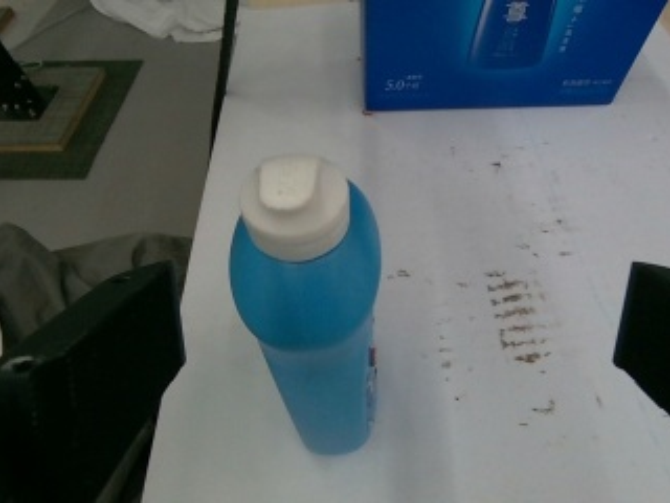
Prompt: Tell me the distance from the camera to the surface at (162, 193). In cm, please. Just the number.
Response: 128.6

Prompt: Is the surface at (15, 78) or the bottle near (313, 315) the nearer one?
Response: bottle near (313, 315)

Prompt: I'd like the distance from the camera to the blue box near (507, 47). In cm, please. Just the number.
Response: 38.8

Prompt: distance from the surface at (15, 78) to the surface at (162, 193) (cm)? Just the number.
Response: 63.9

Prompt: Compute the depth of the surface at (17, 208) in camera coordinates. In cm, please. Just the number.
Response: 129.0

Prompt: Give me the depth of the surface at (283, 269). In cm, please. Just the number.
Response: 13.8

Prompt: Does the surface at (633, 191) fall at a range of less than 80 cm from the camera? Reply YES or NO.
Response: YES

